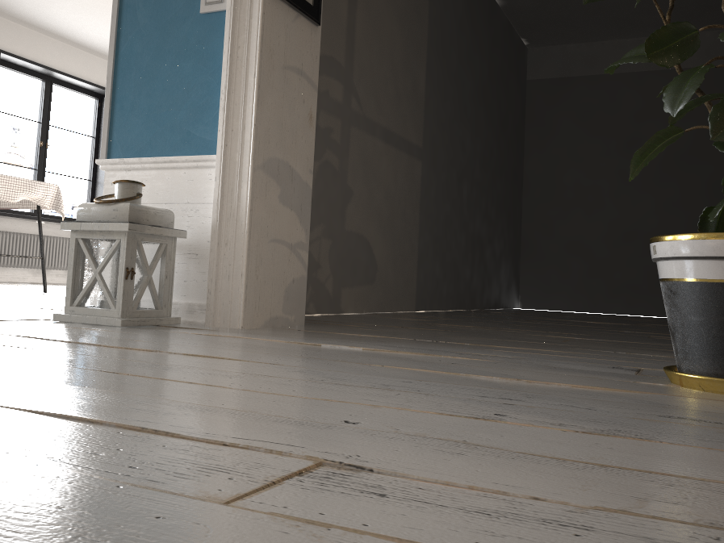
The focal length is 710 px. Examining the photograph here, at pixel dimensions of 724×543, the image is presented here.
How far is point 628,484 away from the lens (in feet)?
2.13

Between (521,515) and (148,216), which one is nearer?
(521,515)

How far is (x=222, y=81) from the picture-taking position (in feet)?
8.03

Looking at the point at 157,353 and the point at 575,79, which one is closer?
the point at 157,353

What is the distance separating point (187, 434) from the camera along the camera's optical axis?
0.75 metres

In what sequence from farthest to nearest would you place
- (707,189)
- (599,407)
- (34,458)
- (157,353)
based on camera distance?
1. (707,189)
2. (157,353)
3. (599,407)
4. (34,458)

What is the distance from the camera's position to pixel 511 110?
24.5 ft

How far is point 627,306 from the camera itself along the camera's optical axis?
298 inches

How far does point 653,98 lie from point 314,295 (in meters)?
5.41

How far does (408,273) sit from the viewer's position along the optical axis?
4.96 m

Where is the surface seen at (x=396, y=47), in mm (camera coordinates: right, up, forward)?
(228, 1476, 4624)

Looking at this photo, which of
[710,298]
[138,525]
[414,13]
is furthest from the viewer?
[414,13]

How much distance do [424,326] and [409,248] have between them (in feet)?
5.98

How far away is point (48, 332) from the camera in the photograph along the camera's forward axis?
1872 mm

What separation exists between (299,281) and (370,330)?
0.33m

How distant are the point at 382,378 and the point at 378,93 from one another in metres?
3.35

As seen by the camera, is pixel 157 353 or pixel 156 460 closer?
pixel 156 460

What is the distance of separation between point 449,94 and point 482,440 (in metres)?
5.10

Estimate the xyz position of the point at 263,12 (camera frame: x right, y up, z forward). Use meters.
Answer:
(-0.34, 0.90, 2.43)

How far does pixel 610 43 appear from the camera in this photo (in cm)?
771

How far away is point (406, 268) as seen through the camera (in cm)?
492

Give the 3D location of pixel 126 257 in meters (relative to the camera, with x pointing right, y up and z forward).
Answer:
(-0.74, 0.04, 2.24)

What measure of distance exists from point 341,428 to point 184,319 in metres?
1.80
